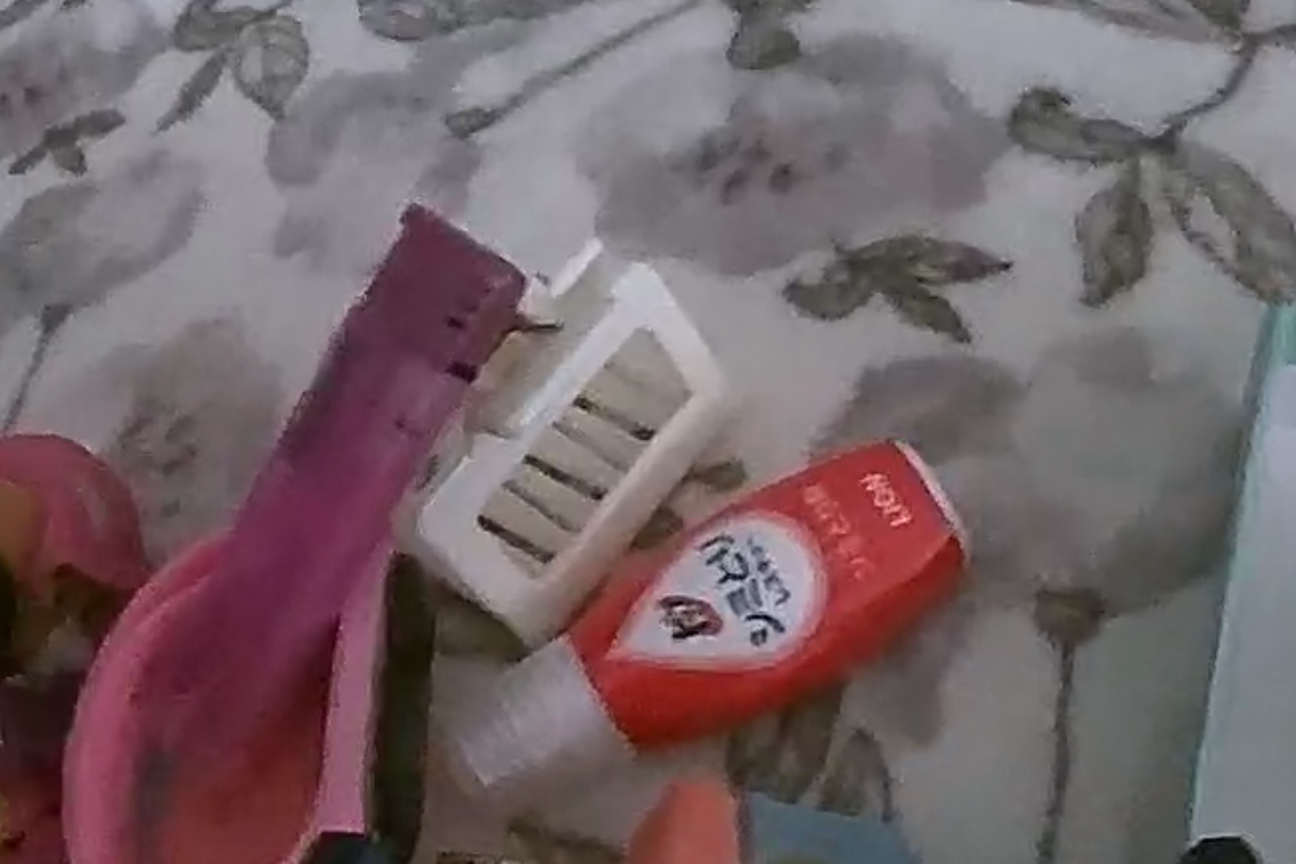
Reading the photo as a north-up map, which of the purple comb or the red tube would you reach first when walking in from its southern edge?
The red tube
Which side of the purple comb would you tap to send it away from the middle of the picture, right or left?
Right
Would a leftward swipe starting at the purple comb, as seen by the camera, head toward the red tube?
No
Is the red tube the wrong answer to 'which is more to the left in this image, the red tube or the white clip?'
Yes
